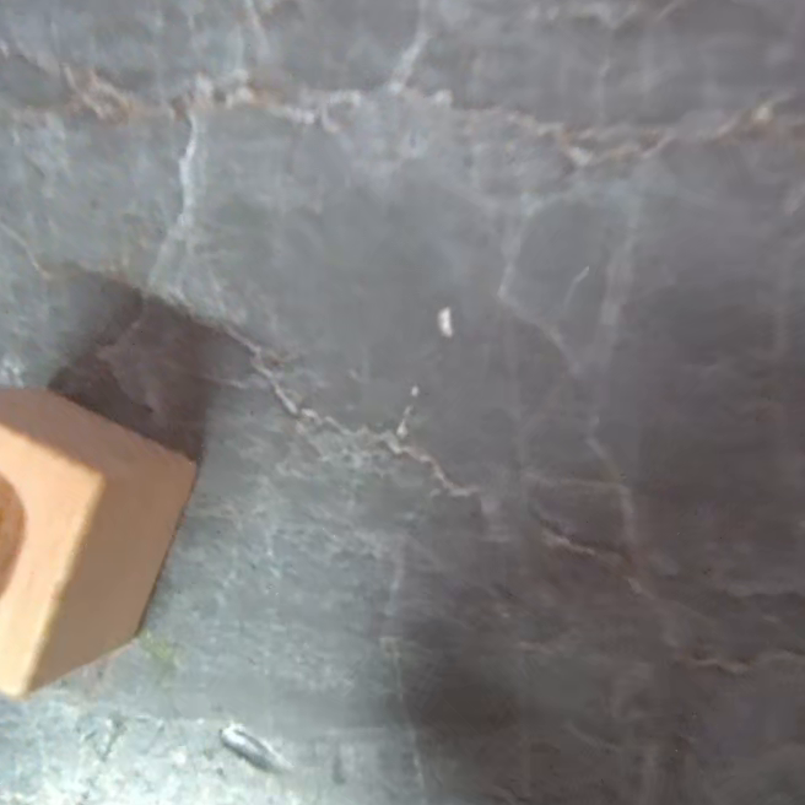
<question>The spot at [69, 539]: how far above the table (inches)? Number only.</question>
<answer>1.1</answer>
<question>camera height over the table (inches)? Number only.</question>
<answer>5.0</answer>
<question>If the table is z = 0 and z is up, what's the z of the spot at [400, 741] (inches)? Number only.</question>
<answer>0.0</answer>
